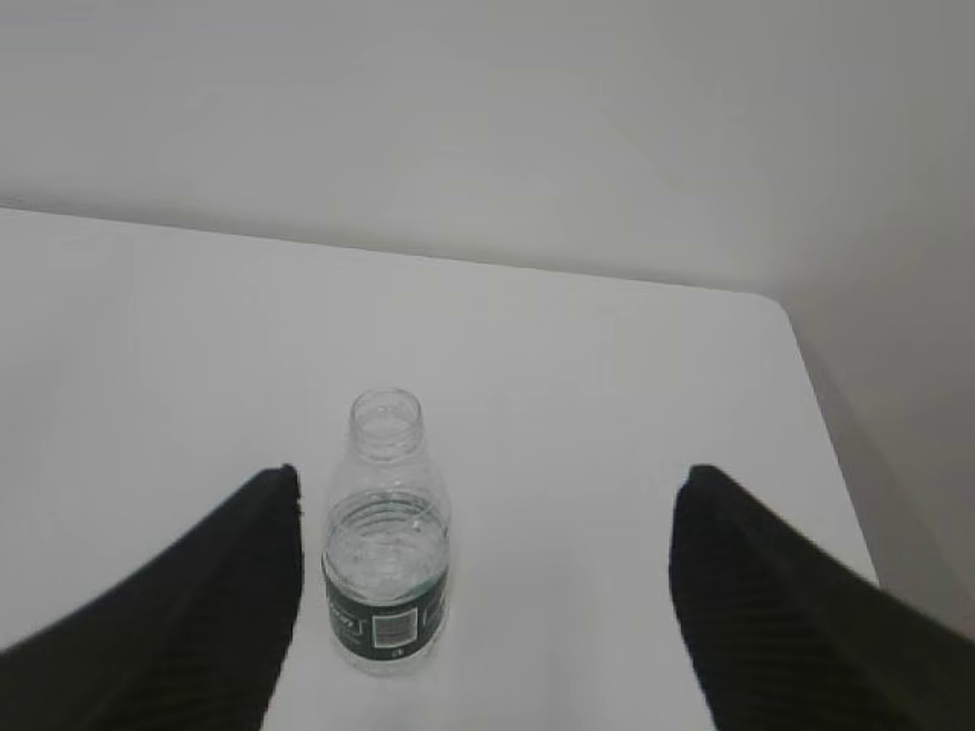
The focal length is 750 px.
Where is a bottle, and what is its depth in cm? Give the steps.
Pixel: (384, 533)
Edge pixels: (326, 526), (448, 526)
Size in the image = 448 − 326 = 122 px
Real size ≈ 5.4 cm
Depth = focal length × real size ÷ size in the image = 750 × 5.4 ÷ 122 = 33.2 cm
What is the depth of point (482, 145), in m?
0.606
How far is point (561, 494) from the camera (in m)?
0.487
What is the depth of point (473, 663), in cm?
39.9
